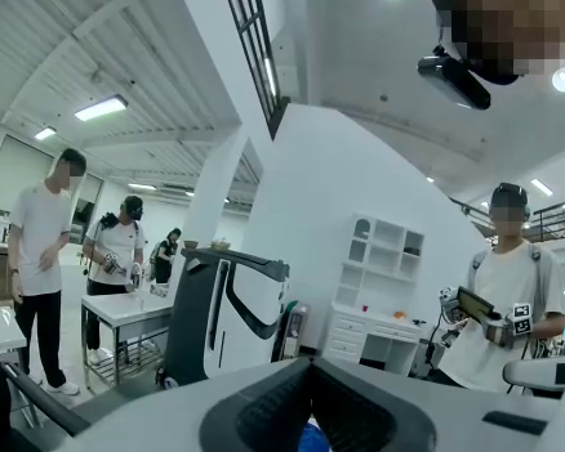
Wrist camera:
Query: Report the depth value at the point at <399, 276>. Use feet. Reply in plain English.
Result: Depth: 6.6 ft.
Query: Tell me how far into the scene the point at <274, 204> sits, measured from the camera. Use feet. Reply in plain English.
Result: Roughly 8.7 ft.
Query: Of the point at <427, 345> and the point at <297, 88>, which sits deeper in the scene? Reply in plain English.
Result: The point at <297, 88> is the farther one.
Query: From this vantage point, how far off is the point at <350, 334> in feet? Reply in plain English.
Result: Depth: 5.2 ft.
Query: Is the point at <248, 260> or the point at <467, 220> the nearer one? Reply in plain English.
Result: The point at <248, 260>.
